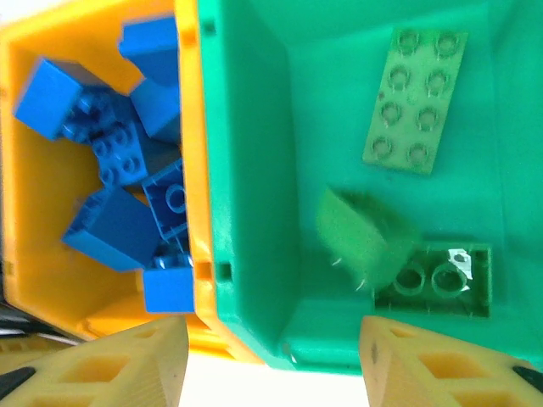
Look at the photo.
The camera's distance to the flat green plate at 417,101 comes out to 14.8 centimeters.
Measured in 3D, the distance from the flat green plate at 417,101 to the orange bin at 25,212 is 19.8 centimeters.
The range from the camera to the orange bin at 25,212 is 16.9 centimeters.
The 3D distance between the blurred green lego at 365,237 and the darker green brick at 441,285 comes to 4.0 centimeters.
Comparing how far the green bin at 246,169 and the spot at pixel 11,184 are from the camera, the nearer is the green bin at 246,169.
